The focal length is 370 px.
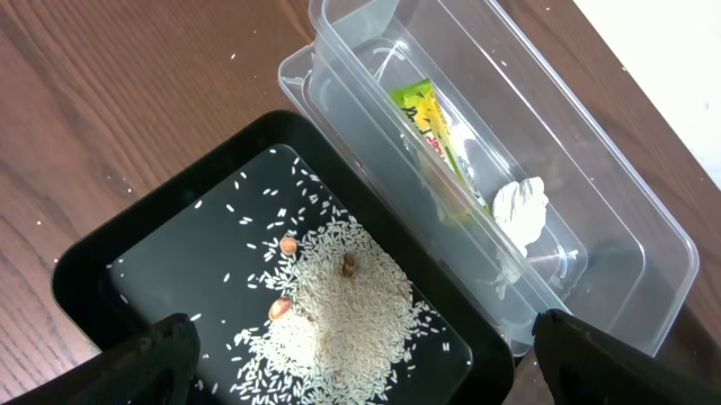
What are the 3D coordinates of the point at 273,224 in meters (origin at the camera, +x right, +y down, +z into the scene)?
(-0.072, 0.014, 0.288)

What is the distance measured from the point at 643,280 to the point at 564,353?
0.908 ft

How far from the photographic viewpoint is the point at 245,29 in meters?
0.32

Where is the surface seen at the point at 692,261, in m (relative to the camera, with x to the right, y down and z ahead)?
(0.248, 0.042, 0.273)

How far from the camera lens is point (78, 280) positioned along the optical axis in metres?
0.23

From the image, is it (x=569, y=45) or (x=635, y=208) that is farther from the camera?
(x=569, y=45)

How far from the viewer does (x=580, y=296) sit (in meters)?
0.33

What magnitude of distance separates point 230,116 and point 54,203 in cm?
13.6

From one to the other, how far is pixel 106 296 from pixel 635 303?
38.5cm

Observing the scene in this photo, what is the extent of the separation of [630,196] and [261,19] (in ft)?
1.16

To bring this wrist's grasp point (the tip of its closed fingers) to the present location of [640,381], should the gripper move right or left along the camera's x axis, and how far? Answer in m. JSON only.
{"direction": "right", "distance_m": 0.048}

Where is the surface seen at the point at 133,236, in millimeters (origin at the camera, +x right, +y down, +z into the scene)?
(-159, 21, 249)

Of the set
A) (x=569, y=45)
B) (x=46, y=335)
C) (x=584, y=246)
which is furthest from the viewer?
(x=569, y=45)

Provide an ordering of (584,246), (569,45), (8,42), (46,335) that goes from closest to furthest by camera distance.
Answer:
1. (46,335)
2. (8,42)
3. (584,246)
4. (569,45)

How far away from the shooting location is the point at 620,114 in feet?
1.52

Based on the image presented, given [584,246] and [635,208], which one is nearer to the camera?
[635,208]

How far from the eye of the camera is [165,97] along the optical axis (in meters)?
0.29

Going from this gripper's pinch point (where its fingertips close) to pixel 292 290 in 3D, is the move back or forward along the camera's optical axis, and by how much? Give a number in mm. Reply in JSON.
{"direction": "forward", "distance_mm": 185}

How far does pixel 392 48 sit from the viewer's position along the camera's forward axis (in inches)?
14.44

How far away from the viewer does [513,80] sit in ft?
1.02

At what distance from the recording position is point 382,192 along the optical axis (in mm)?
321

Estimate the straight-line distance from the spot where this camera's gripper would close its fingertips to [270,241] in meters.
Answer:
0.20

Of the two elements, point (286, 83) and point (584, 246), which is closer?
point (286, 83)

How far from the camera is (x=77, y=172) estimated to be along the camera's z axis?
0.26 metres

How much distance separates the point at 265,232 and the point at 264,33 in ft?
0.60

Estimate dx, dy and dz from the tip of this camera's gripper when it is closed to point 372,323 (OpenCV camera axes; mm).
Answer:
(7, 60, 197)

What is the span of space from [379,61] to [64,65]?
0.850 ft
